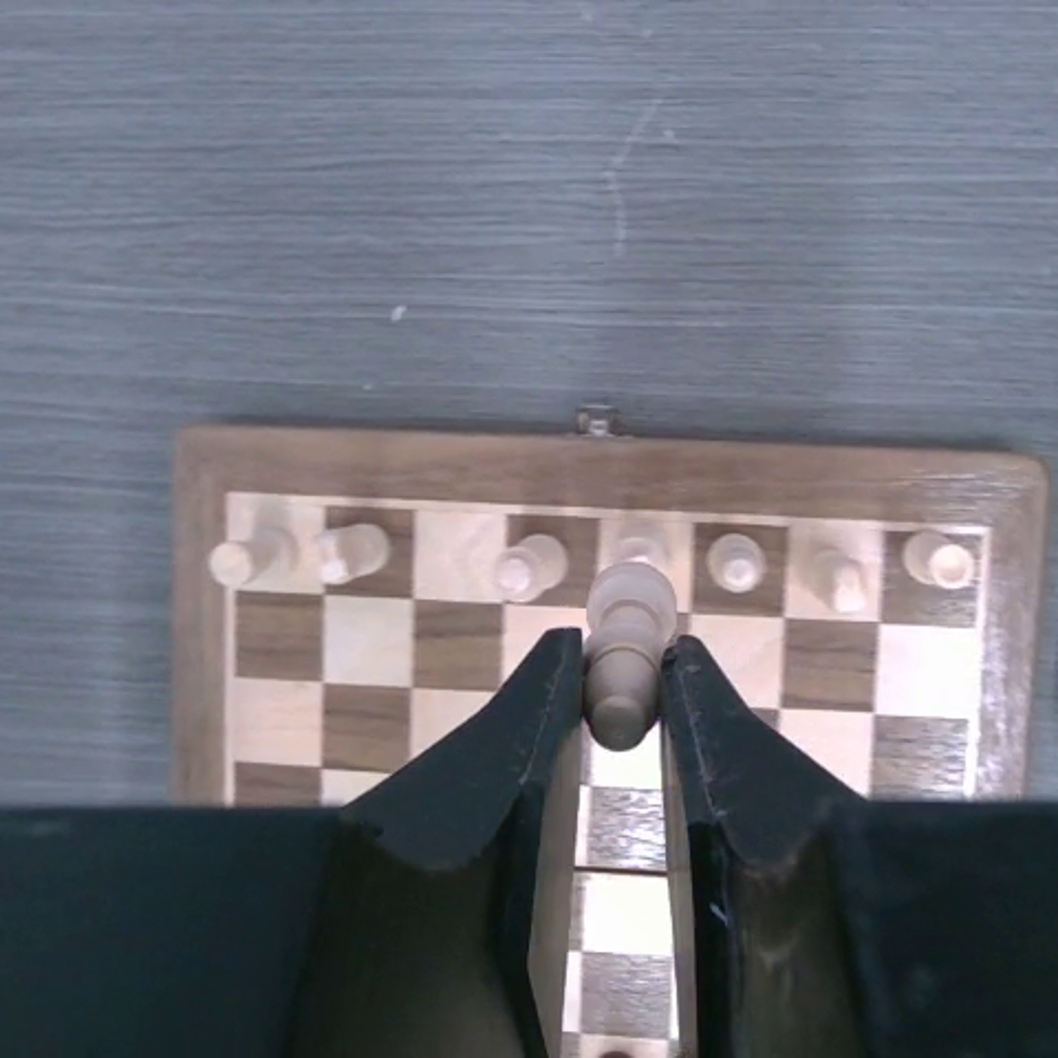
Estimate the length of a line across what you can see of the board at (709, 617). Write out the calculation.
True size ≈ 28.4 cm
Endpoints: (177, 623), (1033, 614)
Apparent size = √((1033 - 177)² + (623 - 614)²) = 856 px
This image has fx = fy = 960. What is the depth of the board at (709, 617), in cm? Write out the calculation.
Distance from the camera = focal length × true size / apparent size = 960 × 28.4 / 856 = 31.9 cm
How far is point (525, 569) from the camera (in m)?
0.302
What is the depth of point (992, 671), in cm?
30.7
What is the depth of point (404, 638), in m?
0.318
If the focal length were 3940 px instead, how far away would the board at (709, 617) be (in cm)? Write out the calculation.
Distance from the camera = focal length × true size / apparent size = 3940 × 28.4 / 856 = 130.7 cm
